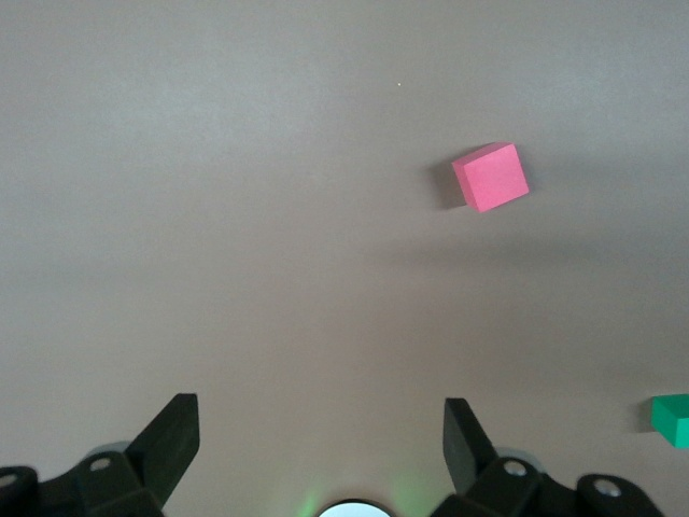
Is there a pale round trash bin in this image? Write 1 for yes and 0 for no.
0
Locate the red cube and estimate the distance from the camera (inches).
491,179, 18.3 inches
